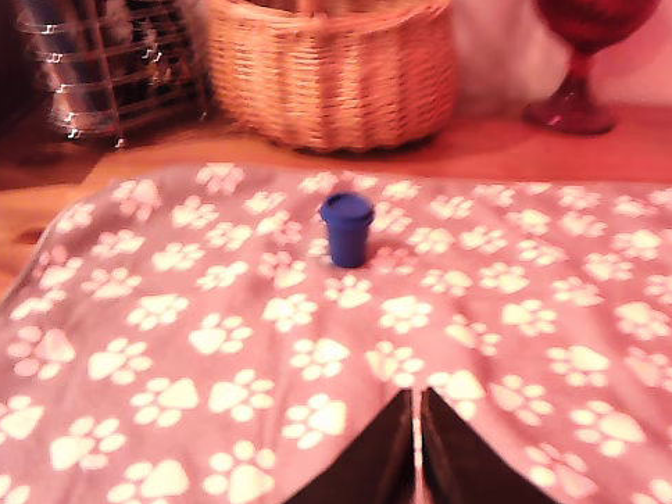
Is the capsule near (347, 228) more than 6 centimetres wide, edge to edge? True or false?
false

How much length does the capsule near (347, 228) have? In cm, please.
4.9

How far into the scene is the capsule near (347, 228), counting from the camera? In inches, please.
15.5

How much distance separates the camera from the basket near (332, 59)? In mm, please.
494

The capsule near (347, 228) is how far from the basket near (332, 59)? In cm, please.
17.4

